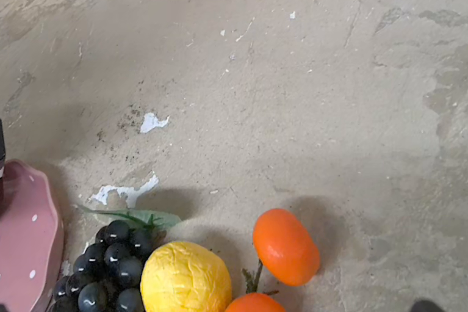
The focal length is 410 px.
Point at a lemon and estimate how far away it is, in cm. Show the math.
Pixel: (184, 274)
Edges: (144, 305), (228, 272)
Size in pixels = sqrt((228 - 144)^2 + (305 - 272)^2) = 90 px
Actual size: about 5.3 cm
Depth = focal length * actual size / size in pixels = 410 * 5.3 / 90 = 24.1 cm
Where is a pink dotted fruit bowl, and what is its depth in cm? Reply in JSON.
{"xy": [9, 269], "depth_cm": 35.4}
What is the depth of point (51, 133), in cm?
44.5
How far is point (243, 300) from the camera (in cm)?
23.9
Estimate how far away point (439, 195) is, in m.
0.26
